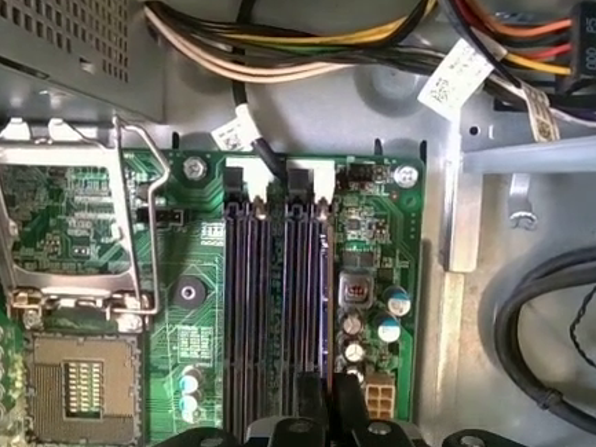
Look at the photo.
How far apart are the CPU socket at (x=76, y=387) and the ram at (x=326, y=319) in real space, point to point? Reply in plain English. About 94 mm.
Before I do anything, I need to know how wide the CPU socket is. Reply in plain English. I'd put it at 38 mm.
